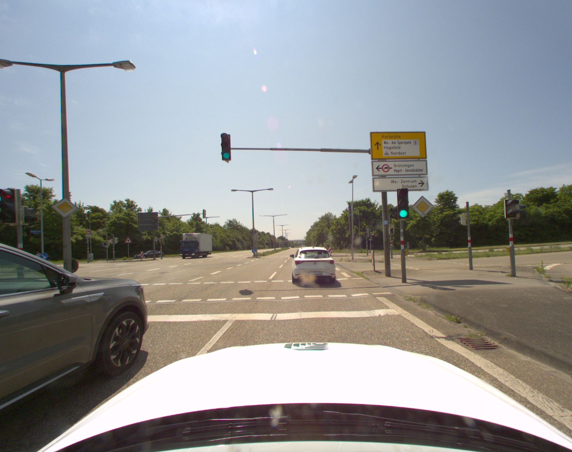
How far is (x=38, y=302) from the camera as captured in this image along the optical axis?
239 cm

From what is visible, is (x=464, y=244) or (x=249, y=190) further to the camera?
(x=464, y=244)

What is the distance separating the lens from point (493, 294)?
20.6 feet

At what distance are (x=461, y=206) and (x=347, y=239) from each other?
2284 cm

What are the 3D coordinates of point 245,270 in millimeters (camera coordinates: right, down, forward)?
(-2553, 2774, 16744)

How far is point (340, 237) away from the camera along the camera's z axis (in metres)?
58.0

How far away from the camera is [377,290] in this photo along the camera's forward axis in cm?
824

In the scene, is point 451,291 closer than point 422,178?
Yes

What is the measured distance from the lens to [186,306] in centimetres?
679

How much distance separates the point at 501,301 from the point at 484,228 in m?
54.2

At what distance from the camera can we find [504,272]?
1143cm

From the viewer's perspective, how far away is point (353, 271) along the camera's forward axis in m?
14.2

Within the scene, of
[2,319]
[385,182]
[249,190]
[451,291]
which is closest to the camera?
[2,319]

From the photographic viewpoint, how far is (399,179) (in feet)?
38.6

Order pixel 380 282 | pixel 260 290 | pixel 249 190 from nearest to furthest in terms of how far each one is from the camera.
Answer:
pixel 260 290 < pixel 380 282 < pixel 249 190

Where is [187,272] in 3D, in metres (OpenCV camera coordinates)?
(-5.90, 2.77, 16.15)

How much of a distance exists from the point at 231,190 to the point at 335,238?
100.0ft

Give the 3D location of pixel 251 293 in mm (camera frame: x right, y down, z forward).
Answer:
(-1108, 2142, 8499)

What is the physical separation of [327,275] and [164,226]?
5869cm

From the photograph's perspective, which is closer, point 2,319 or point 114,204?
point 2,319

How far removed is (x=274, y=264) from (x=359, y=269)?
8285mm

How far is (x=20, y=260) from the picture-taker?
2393mm

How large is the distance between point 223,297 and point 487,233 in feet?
188
